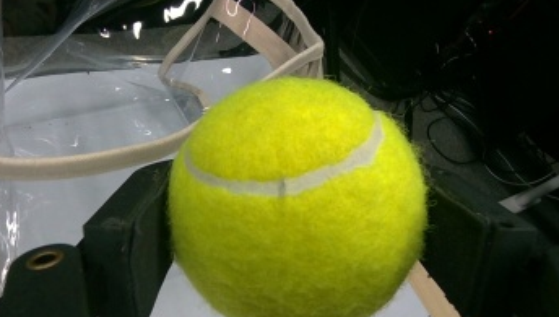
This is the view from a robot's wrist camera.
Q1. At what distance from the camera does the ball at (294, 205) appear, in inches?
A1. about 2.6 in

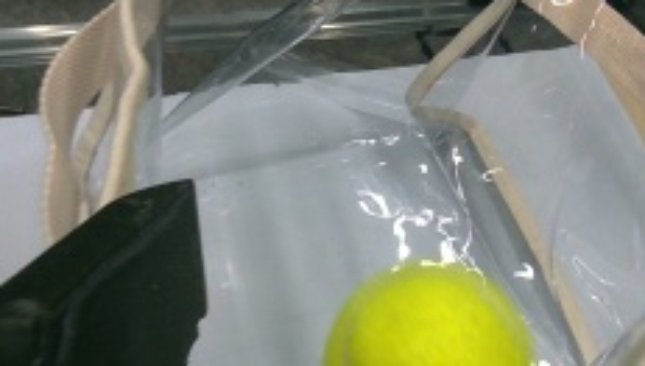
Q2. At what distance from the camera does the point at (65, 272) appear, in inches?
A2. about 2.7 in

